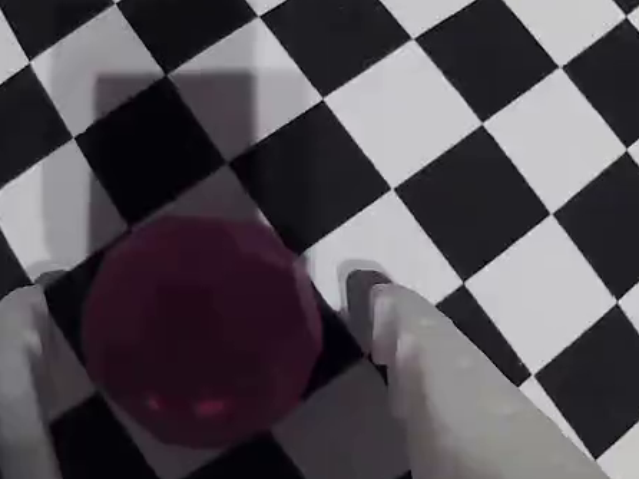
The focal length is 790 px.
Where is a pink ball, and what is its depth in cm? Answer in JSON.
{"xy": [199, 332], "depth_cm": 9.9}
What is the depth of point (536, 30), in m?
0.142
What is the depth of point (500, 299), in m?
0.128
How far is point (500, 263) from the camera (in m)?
0.130
